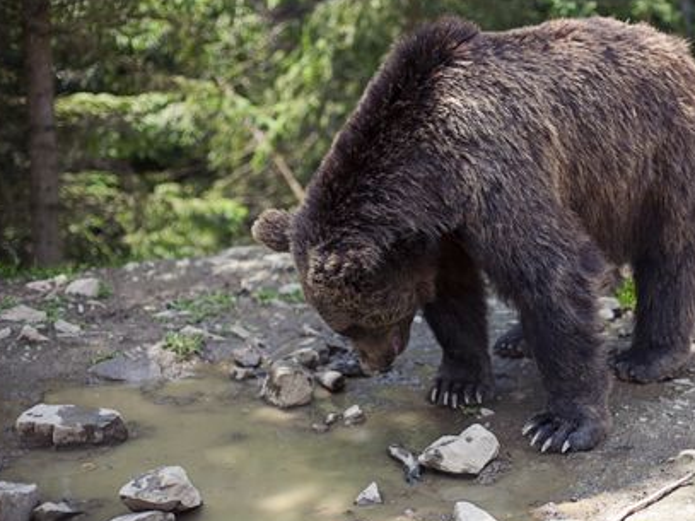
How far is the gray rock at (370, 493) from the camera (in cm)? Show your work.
Endpoints: (354, 499), (383, 499)
Actual size: about 11.8 cm
Size in pixels = 383 - 354 = 29 px
Focal length: about 940 px
Distance from the camera = focal length * actual size / size in pixels = 940 * 11.8 / 29 = 382.5 cm
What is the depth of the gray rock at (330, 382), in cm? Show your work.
Endpoints: (315, 378), (345, 378)
Actual size: about 16.4 cm
Size in pixels = 345 - 315 = 30 px
Distance from the camera = focal length * actual size / size in pixels = 940 * 16.4 / 30 = 513.9 cm
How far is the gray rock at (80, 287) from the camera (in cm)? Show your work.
Endpoints: (65, 287), (100, 292)
Actual size: about 24.8 cm
Size in pixels = sqrt((100 - 65)^2 + (292 - 287)^2) = 35 px
Distance from the camera = focal length * actual size / size in pixels = 940 * 24.8 / 35 = 666.1 cm
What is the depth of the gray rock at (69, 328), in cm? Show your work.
Endpoints: (53, 323), (81, 334)
Actual size: about 18.4 cm
Size in pixels = sqrt((81 - 53)^2 + (334 - 323)^2) = 30 px
Distance from the camera = focal length * actual size / size in pixels = 940 * 18.4 / 30 = 576.5 cm
